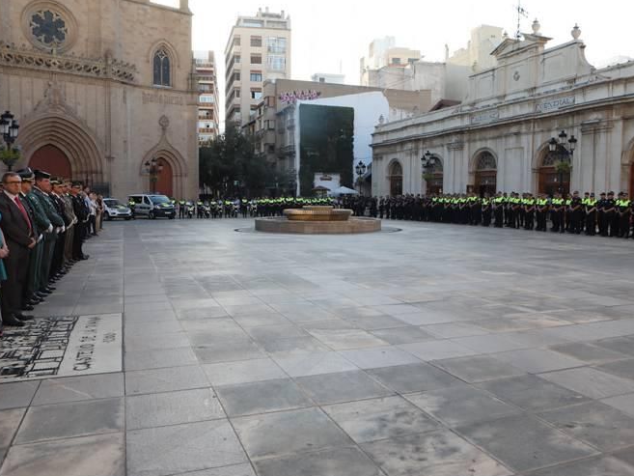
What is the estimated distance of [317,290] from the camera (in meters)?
8.98

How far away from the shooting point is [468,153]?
1341 inches

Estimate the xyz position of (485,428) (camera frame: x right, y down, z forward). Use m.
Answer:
(1.12, 1.26, 3.73)

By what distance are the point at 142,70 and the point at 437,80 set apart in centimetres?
3026

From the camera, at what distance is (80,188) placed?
17.2m

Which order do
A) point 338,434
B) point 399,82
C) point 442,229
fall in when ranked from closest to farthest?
point 338,434, point 442,229, point 399,82

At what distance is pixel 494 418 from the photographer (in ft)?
12.7

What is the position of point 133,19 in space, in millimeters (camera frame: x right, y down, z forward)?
(-12464, -14843, 38864)

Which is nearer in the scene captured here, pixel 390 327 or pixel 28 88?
pixel 390 327

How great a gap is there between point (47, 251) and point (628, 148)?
77.4ft

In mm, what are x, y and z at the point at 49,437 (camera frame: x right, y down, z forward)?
(-1701, 1272, 3640)

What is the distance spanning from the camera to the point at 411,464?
3251 millimetres

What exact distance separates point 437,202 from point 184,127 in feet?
64.8

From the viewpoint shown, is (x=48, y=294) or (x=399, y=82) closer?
(x=48, y=294)

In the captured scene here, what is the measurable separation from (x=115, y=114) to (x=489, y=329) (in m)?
35.2

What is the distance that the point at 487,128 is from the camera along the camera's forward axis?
32312 mm

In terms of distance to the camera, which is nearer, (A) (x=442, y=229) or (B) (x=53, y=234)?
(B) (x=53, y=234)

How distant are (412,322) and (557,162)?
24059 millimetres

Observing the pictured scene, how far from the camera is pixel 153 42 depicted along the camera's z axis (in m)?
39.7

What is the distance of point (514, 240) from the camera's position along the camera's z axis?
18.7m

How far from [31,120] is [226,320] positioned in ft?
106

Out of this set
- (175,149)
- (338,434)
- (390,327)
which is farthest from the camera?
(175,149)

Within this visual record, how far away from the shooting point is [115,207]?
3310 centimetres
